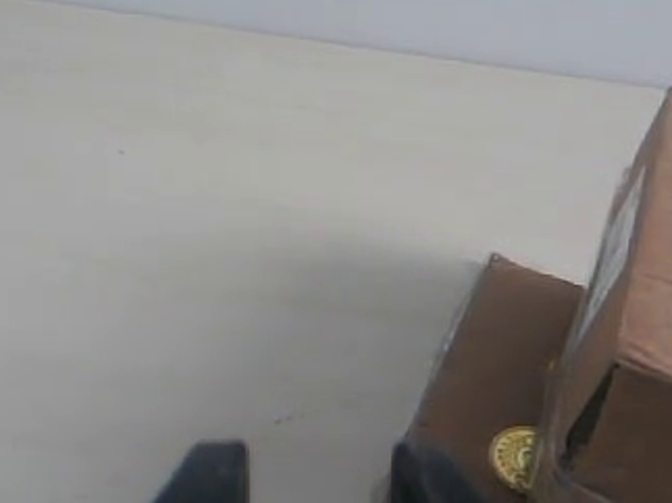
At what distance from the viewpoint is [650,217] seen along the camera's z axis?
320mm

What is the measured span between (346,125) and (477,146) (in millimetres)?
75

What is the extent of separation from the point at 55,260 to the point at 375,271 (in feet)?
0.469

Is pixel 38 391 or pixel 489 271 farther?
pixel 489 271

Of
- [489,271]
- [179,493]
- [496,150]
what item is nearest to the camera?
[179,493]

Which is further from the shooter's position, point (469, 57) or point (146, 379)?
point (469, 57)

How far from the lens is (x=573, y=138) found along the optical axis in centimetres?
60.5

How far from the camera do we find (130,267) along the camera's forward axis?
0.450 m

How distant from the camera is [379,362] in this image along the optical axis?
0.418 meters

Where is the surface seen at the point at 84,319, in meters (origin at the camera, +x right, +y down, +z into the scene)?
(-0.103, 0.028, 0.418)

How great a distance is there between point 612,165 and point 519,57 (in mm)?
130

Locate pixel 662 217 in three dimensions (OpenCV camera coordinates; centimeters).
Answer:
(10.2, -1.1, 32.2)

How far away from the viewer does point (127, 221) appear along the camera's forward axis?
47.9 centimetres

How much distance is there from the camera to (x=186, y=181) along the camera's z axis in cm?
51.2

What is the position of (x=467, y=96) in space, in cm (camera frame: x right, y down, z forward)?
(8.1, -9.6, 63.2)

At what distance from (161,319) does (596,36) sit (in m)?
0.381

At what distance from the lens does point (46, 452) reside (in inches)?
14.12

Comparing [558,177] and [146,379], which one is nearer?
[146,379]

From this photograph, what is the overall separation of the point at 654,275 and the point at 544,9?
1.321 ft

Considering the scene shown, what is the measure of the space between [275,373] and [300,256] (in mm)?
82

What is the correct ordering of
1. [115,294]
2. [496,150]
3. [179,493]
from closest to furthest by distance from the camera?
[179,493], [115,294], [496,150]

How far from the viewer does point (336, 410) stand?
39.2 cm

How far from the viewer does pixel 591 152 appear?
59.3cm
